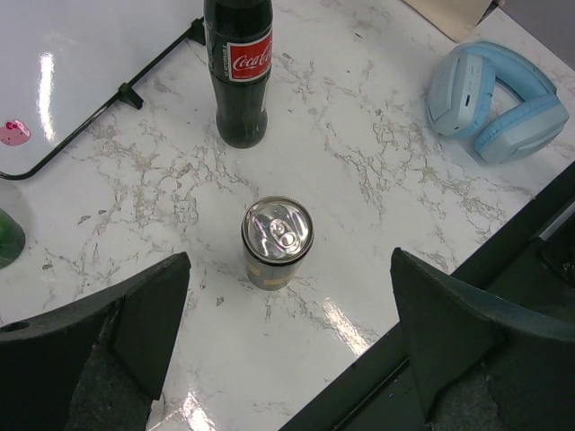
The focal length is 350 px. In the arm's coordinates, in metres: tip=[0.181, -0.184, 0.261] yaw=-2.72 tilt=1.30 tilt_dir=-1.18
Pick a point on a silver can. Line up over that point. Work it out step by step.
Silver can: at (276, 226)
Spot straight below the gripper: (266, 328)
Offset right in the image ≈ 0.001 m
Offset up in the image ≈ 0.059 m
Image right, in the arm's axes = (cos(yaw), sin(yaw)) = (cos(-2.72), sin(-2.72)) = (-0.912, -0.409)
Image up, in the arm's axes = (-sin(yaw), cos(yaw)) = (0.409, -0.912)
Move = offset right × image right + offset up × image up = 0.001 × (-0.912, -0.409) + 0.059 × (0.409, -0.912) = (0.023, -0.054) m
New position = tip + move = (0.181, -0.184) + (0.023, -0.054) = (0.204, -0.238) m
Length of the move = √(0.023² + (-0.054)²) = 0.059 m
Lined up before the move (within 0.02 m)? 0.059 ≥ 0.02, so no
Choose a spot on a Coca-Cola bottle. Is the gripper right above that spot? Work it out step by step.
Coca-Cola bottle: at (238, 24)
Spot straight below the gripper: (266, 328)
Offset right in the image ≈ -0.035 m
Offset up in the image ≈ 0.222 m
Image right, in the arm's axes = (cos(yaw), sin(yaw)) = (cos(-2.72), sin(-2.72)) = (-0.912, -0.409)
Image up, in the arm's axes = (-sin(yaw), cos(yaw)) = (0.409, -0.912)
Move = offset right × image right + offset up × image up = -0.035 × (-0.912, -0.409) + 0.222 × (0.409, -0.912) = (0.123, -0.188) m
New position = tip + move = (0.181, -0.184) + (0.123, -0.188) = (0.304, -0.372) m
Length of the move = √(0.123² + (-0.188)²) = 0.225 m
Lined up (within 0.02 m)? 0.225 ≥ 0.02, so no
